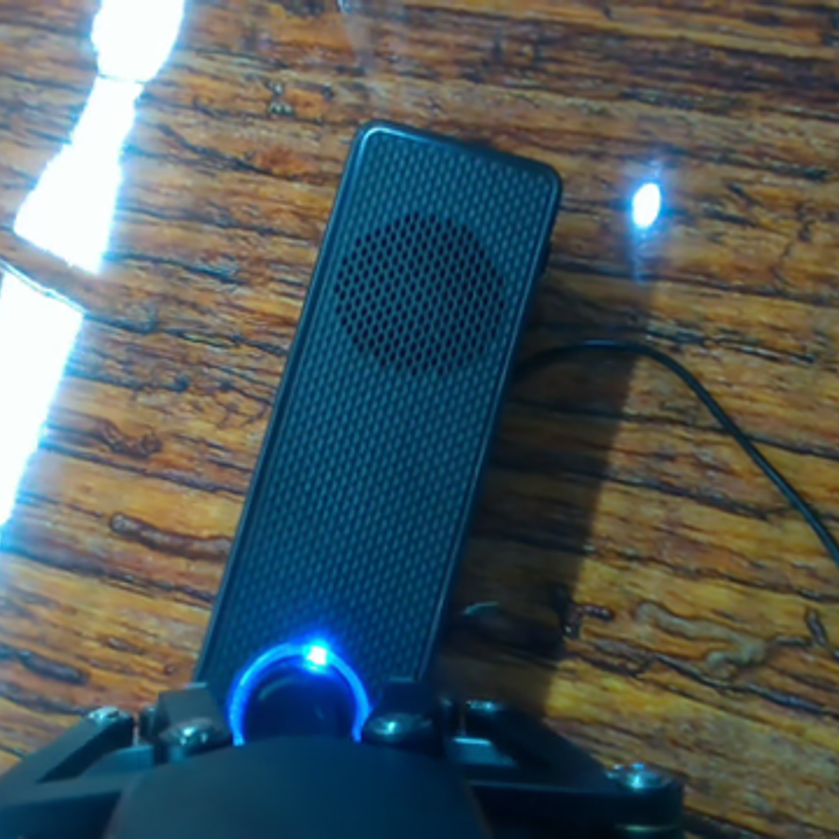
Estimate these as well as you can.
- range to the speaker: 27 cm
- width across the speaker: 6 cm
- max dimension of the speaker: 14 cm
